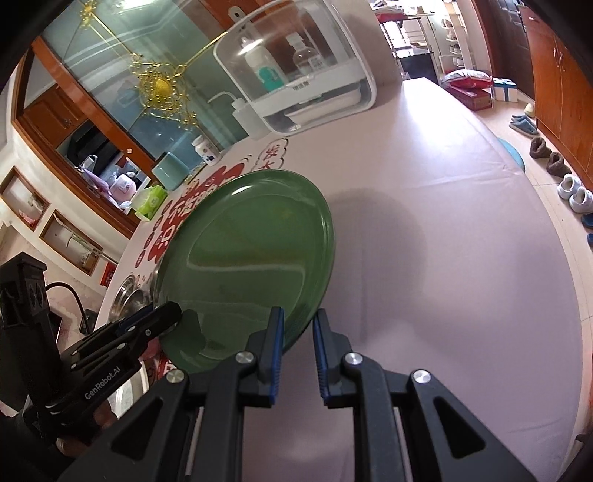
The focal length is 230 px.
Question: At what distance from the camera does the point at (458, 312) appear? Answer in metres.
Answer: 0.143

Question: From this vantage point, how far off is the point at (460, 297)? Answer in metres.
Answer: 0.148

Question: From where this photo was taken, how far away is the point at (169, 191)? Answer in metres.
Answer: 0.771

